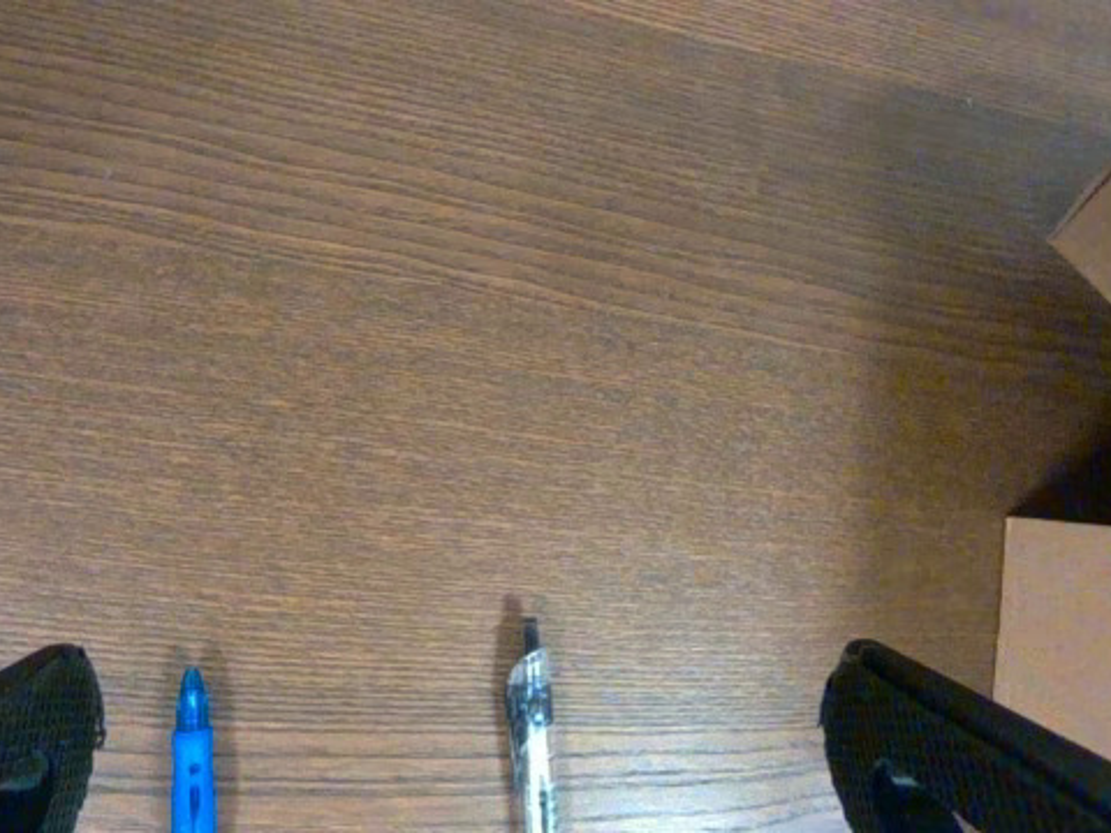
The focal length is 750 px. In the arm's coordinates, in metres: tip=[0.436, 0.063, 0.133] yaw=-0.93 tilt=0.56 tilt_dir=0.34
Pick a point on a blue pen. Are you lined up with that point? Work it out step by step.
Blue pen: at (190, 720)
Spot straight below the gripper: (388, 558)
Error right in the image ≈ -0.056 m
Error up in the image ≈ -0.044 m
Image right, in the arm's axes = (cos(yaw), sin(yaw)) = (cos(-0.93), sin(-0.93)) = (0.598, -0.802)
Image up, in the arm's axes = (-sin(yaw), cos(yaw)) = (0.802, 0.598)
Move = error right × image right + error up × image up = -0.056 × (0.598, -0.802) + (-0.044) × (0.802, 0.598) = (-0.069, 0.019) m
New position = tip + move = (0.436, 0.063) + (-0.069, 0.019) = (0.367, 0.082) m
Distance to move = √((-0.069)² + 0.019²) = 0.072 m
Lined up (within 0.02 m)? 0.072 ≥ 0.02, so no
